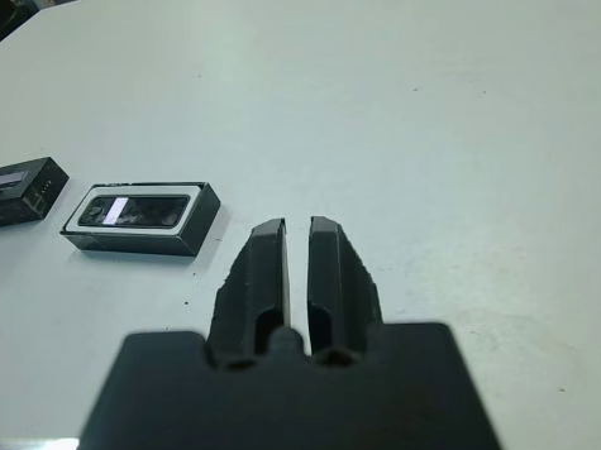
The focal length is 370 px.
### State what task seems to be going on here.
A gripper seems to be positioned to pick up or move something on the table, though it isn't clearly holding anything yet.

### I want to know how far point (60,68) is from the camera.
56.9 cm

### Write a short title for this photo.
Gripper above a white table

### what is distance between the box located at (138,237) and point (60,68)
47.6 cm

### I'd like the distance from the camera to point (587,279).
16.9 cm

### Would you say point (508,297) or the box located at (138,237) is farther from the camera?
The box located at (138,237)

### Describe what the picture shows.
A dark two-fingered gripper points out over a pale, slightly marked surface, with a small black box-like object with a white-framed dark window to the left and another dark object partly in view at the left edge.

